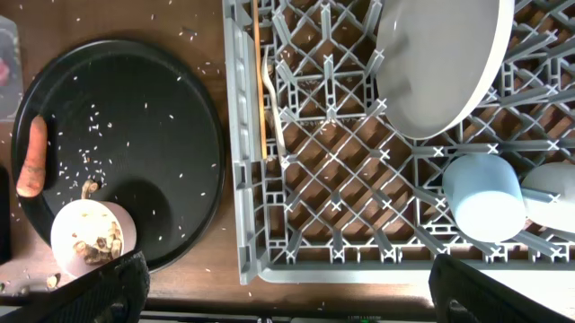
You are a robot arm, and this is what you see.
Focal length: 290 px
Distance from the small blue cup located at 482,195 to the surface at 176,180? Tell me briefly. Answer: Close to 39.3 centimeters.
Distance from the surface at 213,197 to the surface at 493,309? Answer in a sentence. Answer: They're about 39.8 centimeters apart.
Give a pixel on the pale grey round plate, and its distance along the optical axis in cm. Answer: 435,62, 28.8 centimeters
Estimate the camera's range to the large square grey plastic rack located at 341,170. Tell me briefly. Answer: Around 40.4 centimeters.
